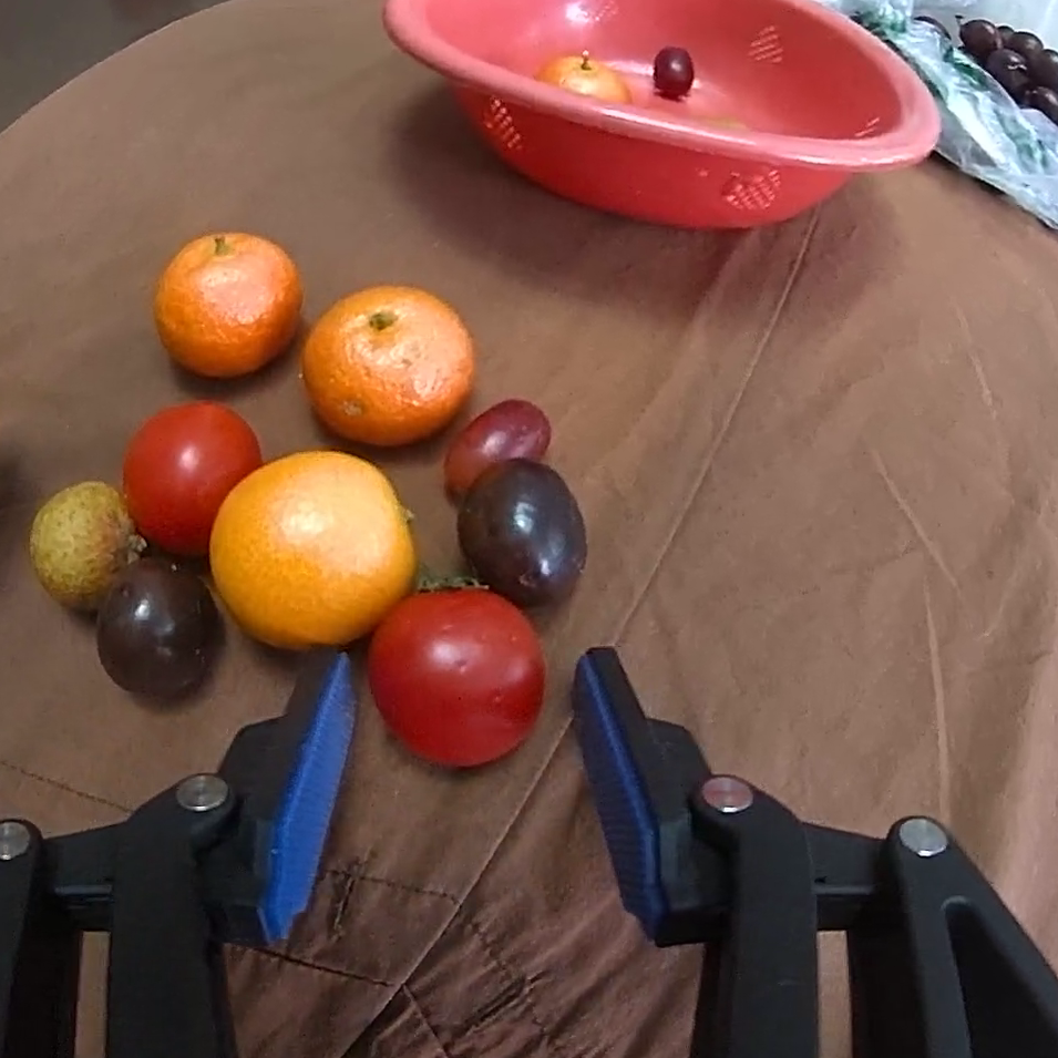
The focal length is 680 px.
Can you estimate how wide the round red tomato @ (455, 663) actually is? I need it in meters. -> 0.030 meters
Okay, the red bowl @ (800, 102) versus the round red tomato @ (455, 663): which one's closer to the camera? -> the round red tomato
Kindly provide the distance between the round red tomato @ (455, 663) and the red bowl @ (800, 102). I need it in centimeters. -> 26.5 centimeters
